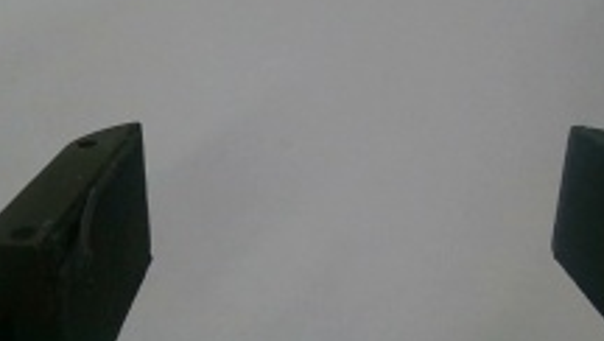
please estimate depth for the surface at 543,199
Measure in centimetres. About 24.9cm from the camera.
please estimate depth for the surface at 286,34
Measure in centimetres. About 26.0cm from the camera.
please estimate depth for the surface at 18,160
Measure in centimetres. About 20.7cm from the camera.
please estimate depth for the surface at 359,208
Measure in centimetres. About 22.8cm from the camera.
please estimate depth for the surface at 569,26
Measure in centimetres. About 30.4cm from the camera.
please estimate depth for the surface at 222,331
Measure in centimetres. About 19.5cm from the camera.
